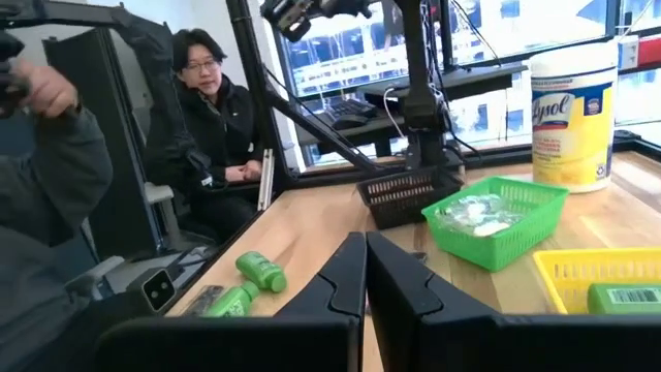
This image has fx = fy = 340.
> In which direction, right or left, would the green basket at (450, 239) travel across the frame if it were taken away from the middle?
right
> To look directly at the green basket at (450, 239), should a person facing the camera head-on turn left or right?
left
